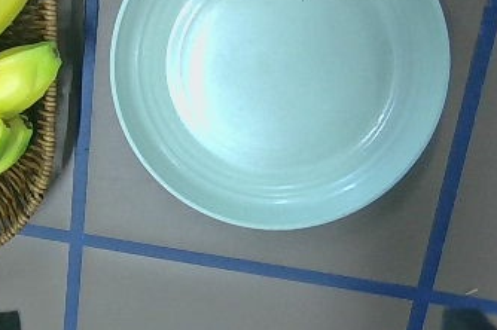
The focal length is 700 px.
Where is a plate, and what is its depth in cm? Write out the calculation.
Location: (279, 67)
Edges: (110, 62), (448, 62)
Size in the image = 448 − 110 = 338 px
Actual size ≈ 19.5 cm
Depth = focal length × actual size ÷ size in the image = 700 × 19.5 ÷ 338 = 40.4 cm
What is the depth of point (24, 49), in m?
0.39
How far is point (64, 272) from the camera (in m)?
0.50
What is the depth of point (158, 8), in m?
0.41
